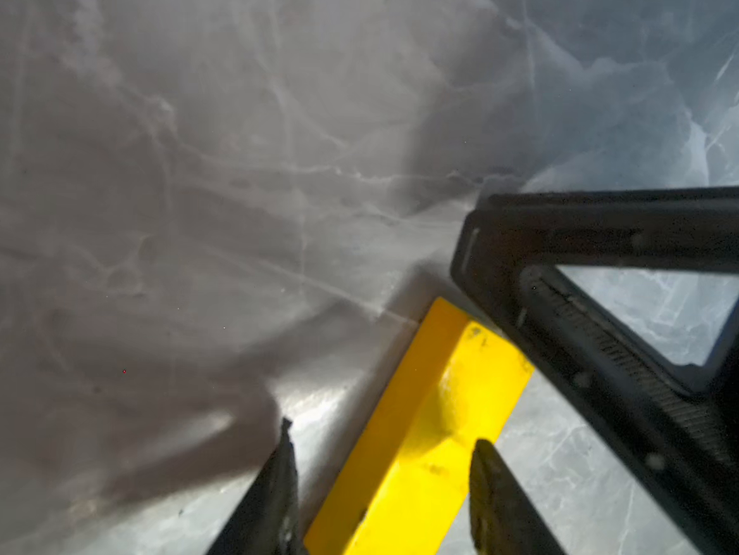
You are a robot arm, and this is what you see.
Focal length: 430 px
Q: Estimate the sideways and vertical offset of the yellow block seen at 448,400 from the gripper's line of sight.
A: right by 0.014m, then up by 0.008m
